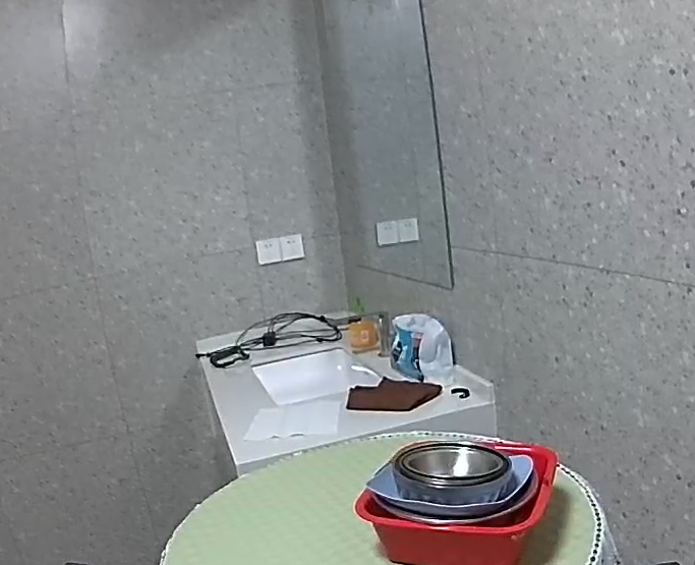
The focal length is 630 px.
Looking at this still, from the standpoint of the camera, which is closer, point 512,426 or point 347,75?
point 512,426

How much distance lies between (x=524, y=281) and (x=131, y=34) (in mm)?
1699

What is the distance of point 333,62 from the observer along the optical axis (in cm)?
214.7

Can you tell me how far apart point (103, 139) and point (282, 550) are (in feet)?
5.836

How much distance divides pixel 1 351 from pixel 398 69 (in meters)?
1.661

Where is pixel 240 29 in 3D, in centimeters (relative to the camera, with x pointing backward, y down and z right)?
(-219.8, -96.0, -39.7)

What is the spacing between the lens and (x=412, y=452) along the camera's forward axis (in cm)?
74.8

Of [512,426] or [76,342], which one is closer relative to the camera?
[512,426]

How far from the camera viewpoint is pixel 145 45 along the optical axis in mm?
2101

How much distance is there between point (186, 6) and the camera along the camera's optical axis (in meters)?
2.126

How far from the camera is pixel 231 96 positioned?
2.215 meters

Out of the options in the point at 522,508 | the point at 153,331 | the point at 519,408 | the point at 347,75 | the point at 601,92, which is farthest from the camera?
the point at 153,331

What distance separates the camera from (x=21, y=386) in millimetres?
2081

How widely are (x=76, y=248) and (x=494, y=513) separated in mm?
1888

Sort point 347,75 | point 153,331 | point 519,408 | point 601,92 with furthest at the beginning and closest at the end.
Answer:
point 153,331, point 347,75, point 519,408, point 601,92

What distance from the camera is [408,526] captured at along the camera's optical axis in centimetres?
64.7

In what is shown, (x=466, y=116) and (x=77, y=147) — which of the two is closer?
(x=466, y=116)

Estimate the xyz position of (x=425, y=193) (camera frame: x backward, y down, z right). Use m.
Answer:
(-1.587, -0.229, 0.197)

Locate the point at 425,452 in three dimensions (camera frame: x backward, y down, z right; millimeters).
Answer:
(-744, 207, 96)

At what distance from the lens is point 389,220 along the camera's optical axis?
186.2 cm

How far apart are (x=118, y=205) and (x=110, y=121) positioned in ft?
1.009

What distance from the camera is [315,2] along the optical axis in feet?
7.335

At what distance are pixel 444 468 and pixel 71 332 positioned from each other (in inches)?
70.58
